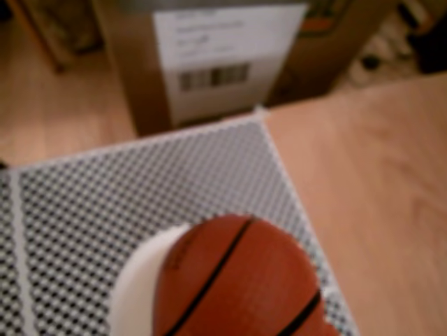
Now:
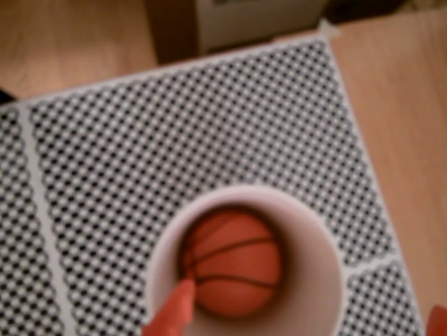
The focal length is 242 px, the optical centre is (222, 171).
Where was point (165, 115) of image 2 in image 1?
[134, 177]
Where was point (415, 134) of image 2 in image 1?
[336, 185]
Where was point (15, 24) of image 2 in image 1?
[6, 97]
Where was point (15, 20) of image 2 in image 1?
[6, 94]
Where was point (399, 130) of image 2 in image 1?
[322, 182]
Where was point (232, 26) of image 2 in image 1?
[195, 106]
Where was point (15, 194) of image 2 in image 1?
out of view
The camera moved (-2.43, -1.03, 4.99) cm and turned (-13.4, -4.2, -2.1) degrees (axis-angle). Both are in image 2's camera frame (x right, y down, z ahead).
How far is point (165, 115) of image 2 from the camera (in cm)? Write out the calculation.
In image 1: (134, 177)
Lens distortion: small
Without the rotation = (134, 177) rotated by (13.4, 4.2, 2.1) degrees = (153, 117)
Shift in x = 153 - 165 = -12 px
Pixels from centre = 153 - 222 = -69 px
Depth = (focal length * move right - pixels from centre * move ahead) / shift = (242 * (-2.43) - (-69) * 4.99) / (-12) = (-588.06 - (-344.31)) / (-12) = -243.75 / (-12) = 20.3 cm
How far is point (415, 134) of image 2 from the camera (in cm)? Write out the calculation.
In image 1: (336, 185)
Lens distortion: small
Without the rotation = (336, 185) rotated by (13.4, 4.2, 2.1) degrees = (361, 132)
Shift in x = 361 - 415 = -54 px
Pixels from centre = 361 - 222 = 139 px
Depth = (focal length * move right - pixels from centre * move ahead) / shift = (242 * (-2.43) - 139 * 4.99) / (-54) = (-588.06 - 693.61) / (-54) = -1281.67 / (-54) = 23.7 cm
